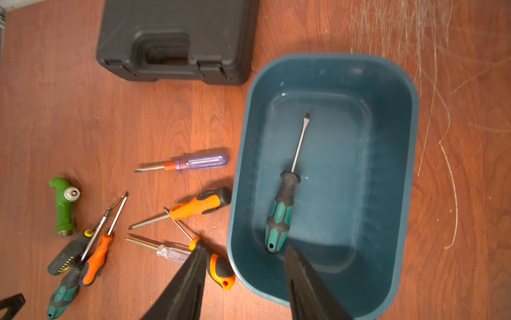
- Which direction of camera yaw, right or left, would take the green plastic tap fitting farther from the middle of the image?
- Right
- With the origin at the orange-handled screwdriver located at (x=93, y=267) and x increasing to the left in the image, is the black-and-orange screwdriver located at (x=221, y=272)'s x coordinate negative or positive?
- Negative
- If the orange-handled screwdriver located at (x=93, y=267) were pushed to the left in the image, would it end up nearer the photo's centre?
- No
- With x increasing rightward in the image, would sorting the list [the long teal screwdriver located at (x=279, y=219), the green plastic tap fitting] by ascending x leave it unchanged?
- No
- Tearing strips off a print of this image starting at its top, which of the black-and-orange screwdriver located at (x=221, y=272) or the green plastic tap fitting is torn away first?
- The green plastic tap fitting
